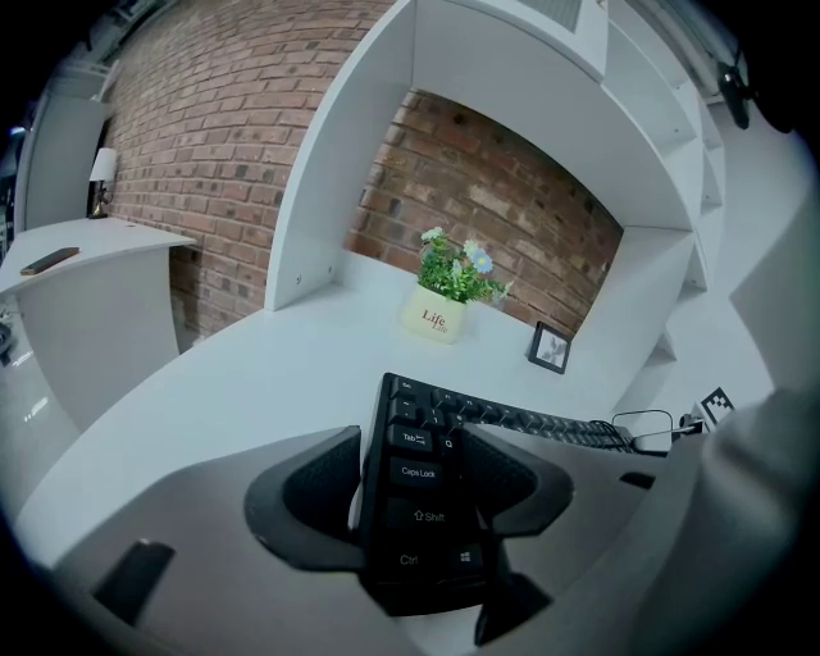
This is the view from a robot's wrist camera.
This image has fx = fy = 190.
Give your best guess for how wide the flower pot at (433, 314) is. about 7.1 centimeters
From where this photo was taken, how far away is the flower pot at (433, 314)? about 31.5 centimeters
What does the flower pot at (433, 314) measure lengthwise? about 10.9 centimeters
